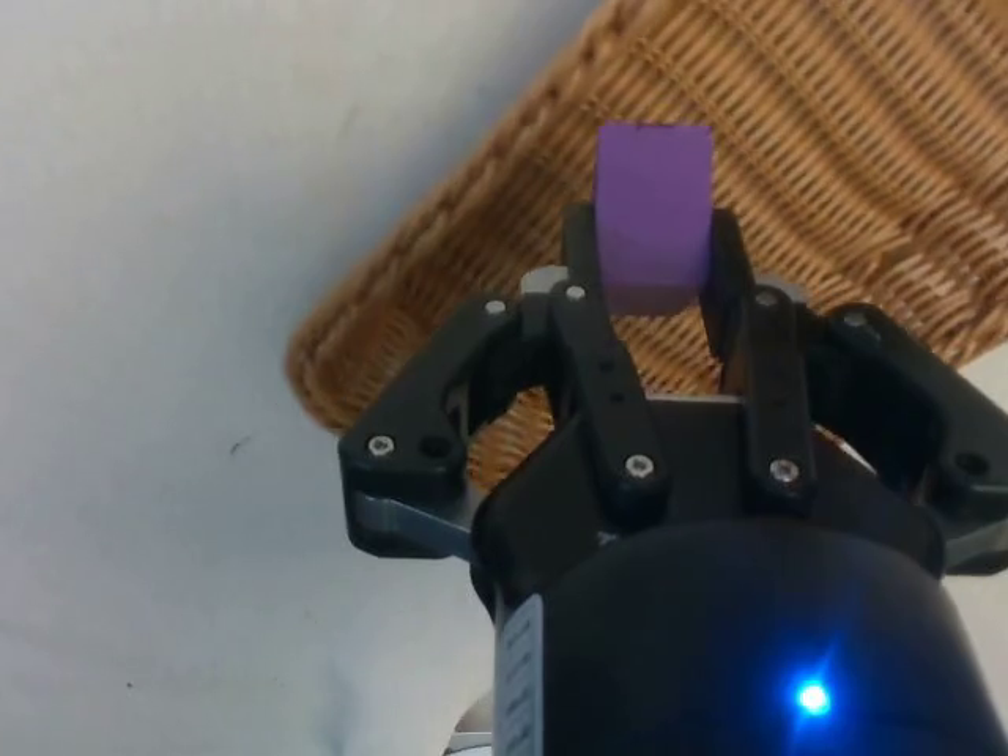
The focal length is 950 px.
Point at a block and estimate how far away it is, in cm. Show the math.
Location: (652, 213)
Opposite edges: (596, 219), (711, 219)
Size in the image = 711 - 596 = 115 px
Actual size ≈ 2.6 cm
Distance from the camera = focal length × actual size / size in the image = 950 × 2.6 / 115 = 21.5 cm
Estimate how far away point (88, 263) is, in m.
0.391
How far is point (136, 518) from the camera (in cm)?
48.5
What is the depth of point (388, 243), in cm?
31.1
